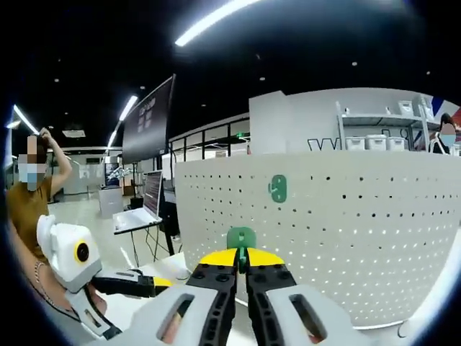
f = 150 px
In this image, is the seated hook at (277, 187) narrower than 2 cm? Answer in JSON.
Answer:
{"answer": false}
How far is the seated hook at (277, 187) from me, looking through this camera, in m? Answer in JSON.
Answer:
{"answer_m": 0.24}
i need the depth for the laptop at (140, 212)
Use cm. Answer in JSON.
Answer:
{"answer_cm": 77}
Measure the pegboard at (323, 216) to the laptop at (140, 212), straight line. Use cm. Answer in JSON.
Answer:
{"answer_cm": 93}
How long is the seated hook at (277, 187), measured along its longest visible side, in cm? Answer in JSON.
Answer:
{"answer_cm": 5}
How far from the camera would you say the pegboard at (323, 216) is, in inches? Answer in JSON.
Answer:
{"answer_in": 8}
